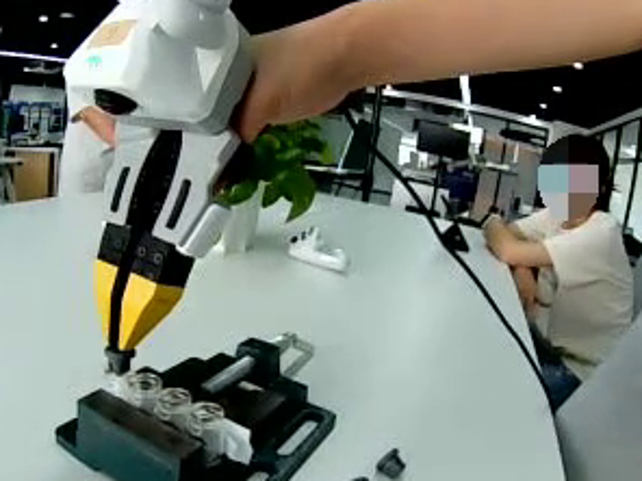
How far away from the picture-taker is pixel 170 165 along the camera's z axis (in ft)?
0.781

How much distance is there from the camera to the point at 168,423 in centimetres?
21.7

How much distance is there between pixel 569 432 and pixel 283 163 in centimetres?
55.5

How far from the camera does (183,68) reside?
7.38 inches

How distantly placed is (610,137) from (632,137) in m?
0.542

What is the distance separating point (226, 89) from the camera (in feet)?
0.693

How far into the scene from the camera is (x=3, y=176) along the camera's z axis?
104.93 inches

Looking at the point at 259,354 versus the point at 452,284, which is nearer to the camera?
the point at 259,354

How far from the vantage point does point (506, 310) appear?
0.701 m

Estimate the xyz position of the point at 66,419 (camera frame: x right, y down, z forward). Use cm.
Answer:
(-17.4, 11.8, 25.9)

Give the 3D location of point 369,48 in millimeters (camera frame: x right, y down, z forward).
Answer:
(30, -110, 244)

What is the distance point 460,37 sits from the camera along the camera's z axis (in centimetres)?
23.7

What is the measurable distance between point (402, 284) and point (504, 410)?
382 mm

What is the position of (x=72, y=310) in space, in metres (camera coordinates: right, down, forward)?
(-0.267, 0.069, 0.437)

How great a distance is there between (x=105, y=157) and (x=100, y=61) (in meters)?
1.394

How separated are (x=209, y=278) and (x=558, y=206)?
0.972 m

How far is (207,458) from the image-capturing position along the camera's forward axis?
0.689 ft

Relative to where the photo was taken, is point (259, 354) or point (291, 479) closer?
point (291, 479)

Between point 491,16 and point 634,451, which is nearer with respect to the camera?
point 491,16

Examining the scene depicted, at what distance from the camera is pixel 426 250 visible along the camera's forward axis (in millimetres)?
1126

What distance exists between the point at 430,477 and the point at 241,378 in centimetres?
14.9

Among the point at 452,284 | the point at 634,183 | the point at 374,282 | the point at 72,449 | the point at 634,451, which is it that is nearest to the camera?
the point at 72,449

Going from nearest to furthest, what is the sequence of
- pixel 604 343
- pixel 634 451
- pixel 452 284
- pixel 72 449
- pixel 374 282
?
1. pixel 72 449
2. pixel 634 451
3. pixel 374 282
4. pixel 452 284
5. pixel 604 343
